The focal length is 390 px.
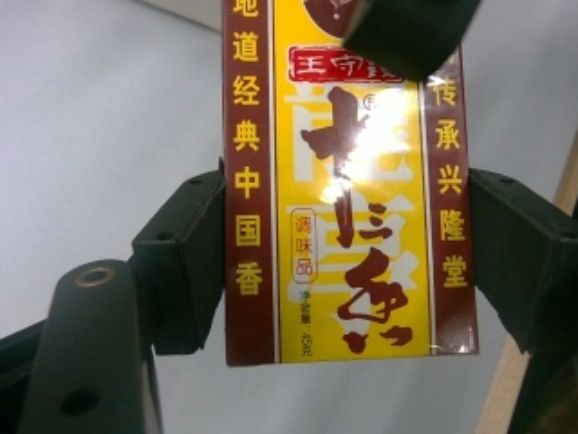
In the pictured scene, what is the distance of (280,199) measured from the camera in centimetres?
8.2

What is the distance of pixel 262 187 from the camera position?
0.271ft

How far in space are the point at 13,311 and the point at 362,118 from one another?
19.2 cm

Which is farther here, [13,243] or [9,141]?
[9,141]

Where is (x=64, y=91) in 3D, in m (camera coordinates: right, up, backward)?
(-0.143, 0.080, -0.262)

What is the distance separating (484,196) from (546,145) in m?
0.167

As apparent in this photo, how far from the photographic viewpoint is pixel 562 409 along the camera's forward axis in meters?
0.182

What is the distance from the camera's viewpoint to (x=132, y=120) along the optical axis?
0.244 meters

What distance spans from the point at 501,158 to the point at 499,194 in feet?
0.498

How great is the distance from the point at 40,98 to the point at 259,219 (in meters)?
0.246

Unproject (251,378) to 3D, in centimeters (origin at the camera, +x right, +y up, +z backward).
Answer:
(-1.5, -6.8, -16.7)

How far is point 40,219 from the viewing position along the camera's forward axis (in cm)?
21.7

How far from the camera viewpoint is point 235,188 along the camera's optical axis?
0.272ft

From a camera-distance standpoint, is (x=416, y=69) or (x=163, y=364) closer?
(x=416, y=69)

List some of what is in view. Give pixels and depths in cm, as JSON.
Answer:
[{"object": "box", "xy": [349, 225], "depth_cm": 8.2}]

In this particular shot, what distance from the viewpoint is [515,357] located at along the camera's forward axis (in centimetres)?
16.0

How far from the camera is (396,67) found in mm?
84
